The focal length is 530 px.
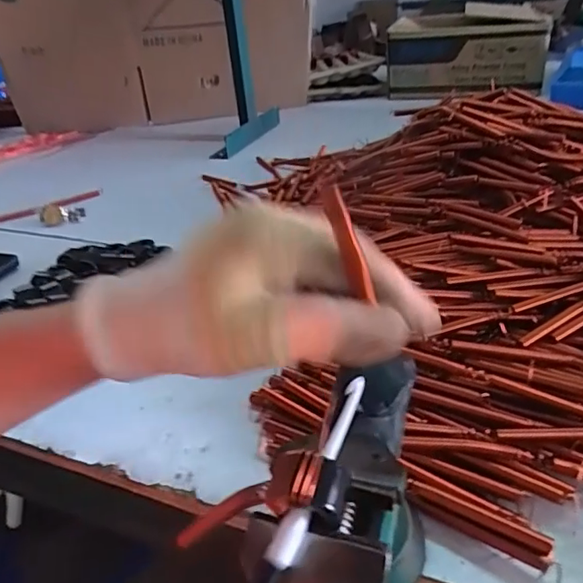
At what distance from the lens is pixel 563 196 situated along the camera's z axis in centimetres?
46.2

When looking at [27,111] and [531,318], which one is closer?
[531,318]

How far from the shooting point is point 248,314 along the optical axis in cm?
21.2

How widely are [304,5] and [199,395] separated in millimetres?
838

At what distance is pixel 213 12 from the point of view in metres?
0.998

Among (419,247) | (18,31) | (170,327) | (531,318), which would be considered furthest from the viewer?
(18,31)

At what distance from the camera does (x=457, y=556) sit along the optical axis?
0.871 ft

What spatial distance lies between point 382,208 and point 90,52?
82.6 cm

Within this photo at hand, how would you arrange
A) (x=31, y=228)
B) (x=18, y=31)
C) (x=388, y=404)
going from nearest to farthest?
(x=388, y=404) < (x=31, y=228) < (x=18, y=31)

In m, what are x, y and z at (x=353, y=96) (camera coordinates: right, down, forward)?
(0.139, -0.439, 1.197)

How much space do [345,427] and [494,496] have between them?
13.0 centimetres

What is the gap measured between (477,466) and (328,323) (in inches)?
5.56

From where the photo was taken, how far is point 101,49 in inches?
40.89

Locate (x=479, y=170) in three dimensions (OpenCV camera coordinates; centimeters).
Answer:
(17.3, -11.1, 49.1)

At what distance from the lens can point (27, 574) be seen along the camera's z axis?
0.772 m

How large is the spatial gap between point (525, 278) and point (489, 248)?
0.128ft

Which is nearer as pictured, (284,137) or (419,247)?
(419,247)

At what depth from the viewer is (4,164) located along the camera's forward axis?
101.9cm

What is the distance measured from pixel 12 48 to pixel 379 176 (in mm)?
861

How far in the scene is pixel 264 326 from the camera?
213mm

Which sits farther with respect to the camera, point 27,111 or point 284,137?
point 27,111

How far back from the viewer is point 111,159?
1.040 meters

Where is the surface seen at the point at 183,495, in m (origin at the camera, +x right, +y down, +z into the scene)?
(-0.063, 0.119, 0.310)
